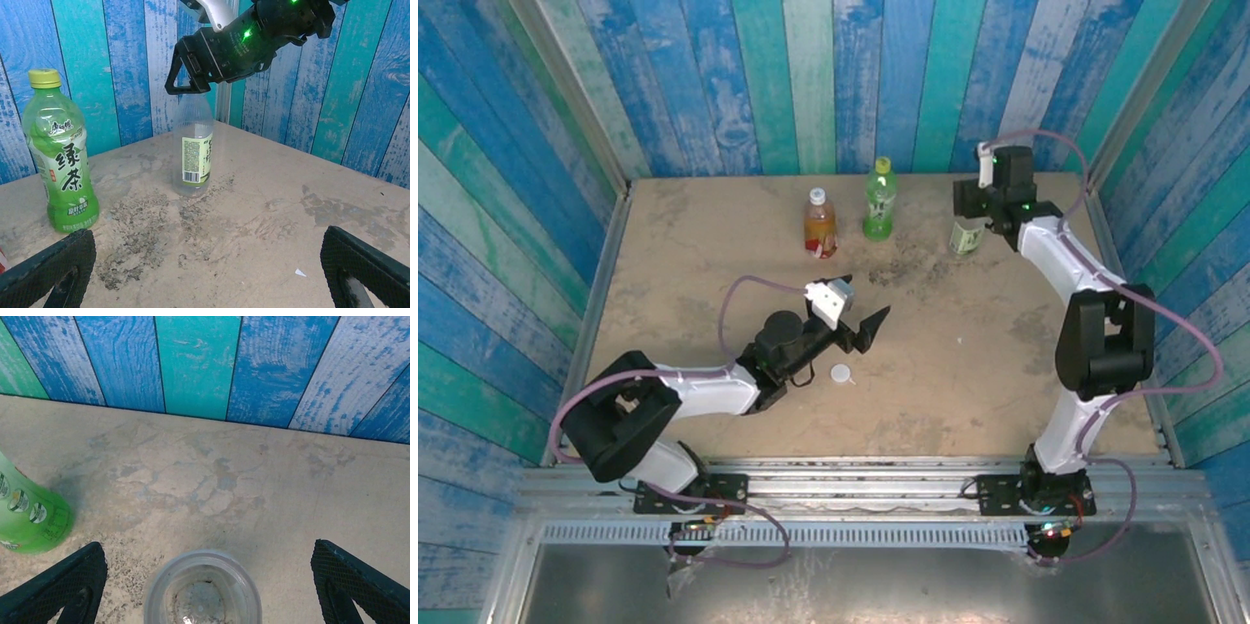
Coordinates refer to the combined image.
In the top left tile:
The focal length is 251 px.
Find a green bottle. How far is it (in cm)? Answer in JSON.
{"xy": [60, 168], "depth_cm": 30.8}
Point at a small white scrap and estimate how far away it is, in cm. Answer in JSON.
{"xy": [300, 273], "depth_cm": 31.5}
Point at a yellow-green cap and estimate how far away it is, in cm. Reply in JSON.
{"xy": [45, 77], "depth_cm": 27.3}
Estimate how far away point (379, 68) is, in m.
0.523
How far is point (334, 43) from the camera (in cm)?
56.8
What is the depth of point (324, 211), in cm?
42.7
